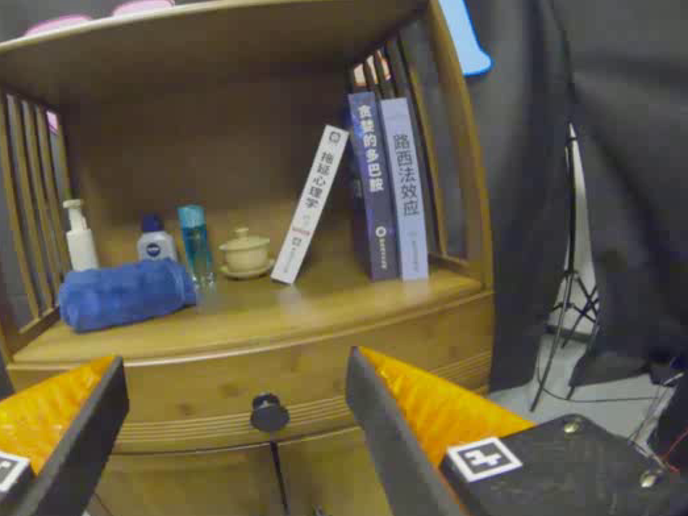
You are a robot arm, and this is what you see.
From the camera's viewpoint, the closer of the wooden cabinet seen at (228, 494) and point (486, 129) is the wooden cabinet seen at (228, 494).
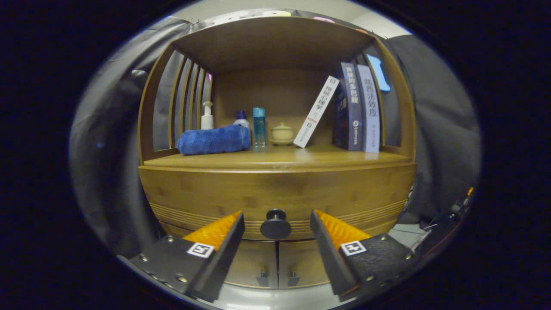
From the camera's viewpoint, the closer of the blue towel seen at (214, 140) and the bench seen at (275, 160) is the bench.
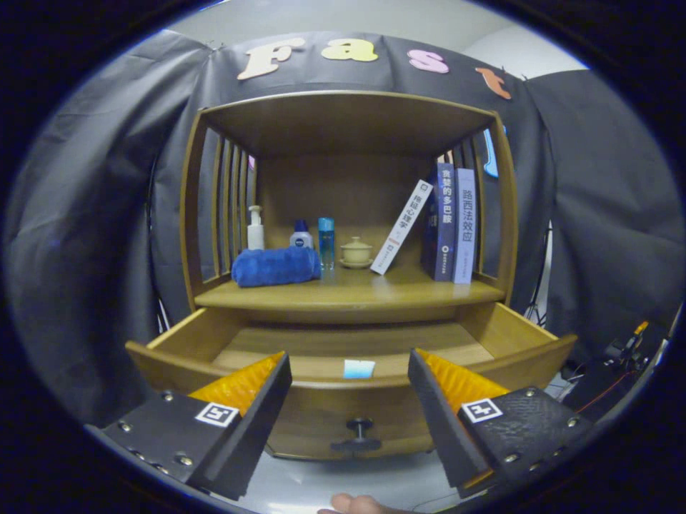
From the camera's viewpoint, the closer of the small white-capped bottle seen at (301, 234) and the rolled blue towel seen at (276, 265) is the rolled blue towel.
